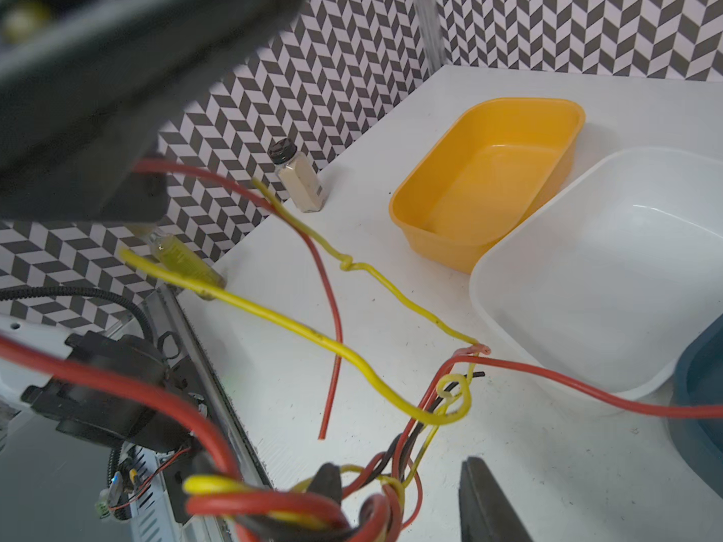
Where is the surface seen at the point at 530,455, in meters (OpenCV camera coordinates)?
(0.140, 0.143, 0.264)

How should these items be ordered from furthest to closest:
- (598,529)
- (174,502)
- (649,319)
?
(174,502)
(649,319)
(598,529)

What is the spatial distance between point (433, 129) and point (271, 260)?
1.267 feet

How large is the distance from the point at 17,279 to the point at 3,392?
31.9 cm

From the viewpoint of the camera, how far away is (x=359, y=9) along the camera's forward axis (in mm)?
687

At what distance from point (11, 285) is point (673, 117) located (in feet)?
3.144

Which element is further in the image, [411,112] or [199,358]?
[411,112]

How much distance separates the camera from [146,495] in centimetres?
38.6

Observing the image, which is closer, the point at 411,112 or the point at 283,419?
the point at 283,419

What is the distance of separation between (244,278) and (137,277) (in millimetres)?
190

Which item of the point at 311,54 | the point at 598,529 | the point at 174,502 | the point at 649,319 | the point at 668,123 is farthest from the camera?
the point at 311,54

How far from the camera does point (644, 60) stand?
1.612 ft

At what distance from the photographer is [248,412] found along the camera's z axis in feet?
1.389

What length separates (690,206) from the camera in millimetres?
312

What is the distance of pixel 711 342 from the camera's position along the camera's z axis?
0.213m

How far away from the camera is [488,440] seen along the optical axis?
28.6cm

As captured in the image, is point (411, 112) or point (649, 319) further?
point (411, 112)

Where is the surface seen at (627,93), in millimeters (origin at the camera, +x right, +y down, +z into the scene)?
(407, -255, 497)

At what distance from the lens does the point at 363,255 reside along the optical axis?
51.8cm

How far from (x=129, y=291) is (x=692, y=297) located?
789 millimetres

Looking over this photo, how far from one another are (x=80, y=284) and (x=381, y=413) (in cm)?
54.7

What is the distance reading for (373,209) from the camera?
0.585m

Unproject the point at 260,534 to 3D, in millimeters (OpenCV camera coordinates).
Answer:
(-20, 51, 69)
